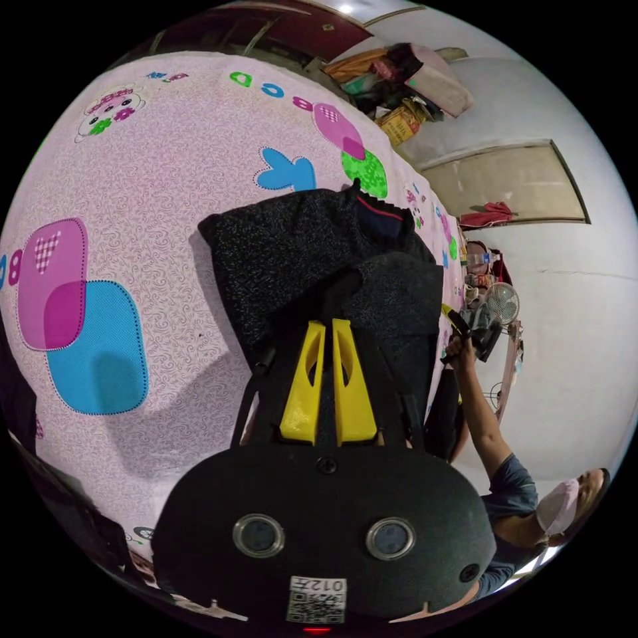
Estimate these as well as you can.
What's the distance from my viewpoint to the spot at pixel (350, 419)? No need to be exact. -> 0.07 metres
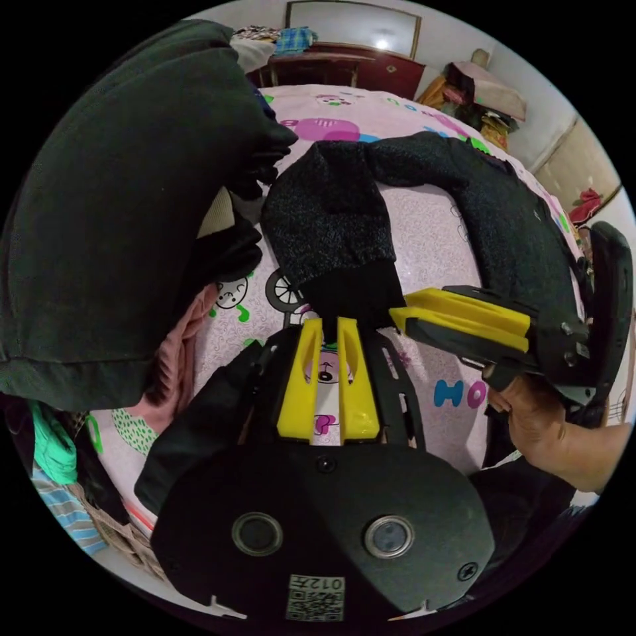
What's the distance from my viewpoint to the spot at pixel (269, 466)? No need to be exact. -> 0.05 metres
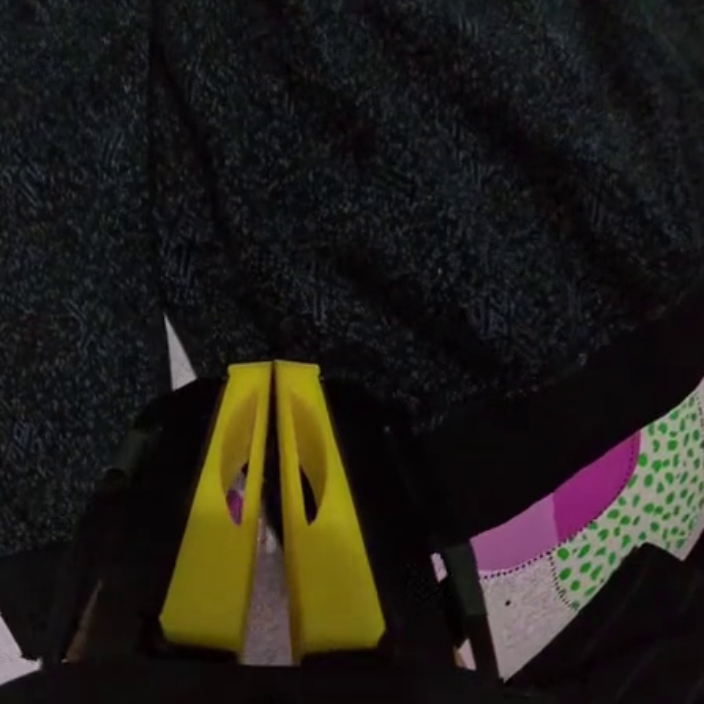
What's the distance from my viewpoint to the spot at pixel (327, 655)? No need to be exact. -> 0.06 metres
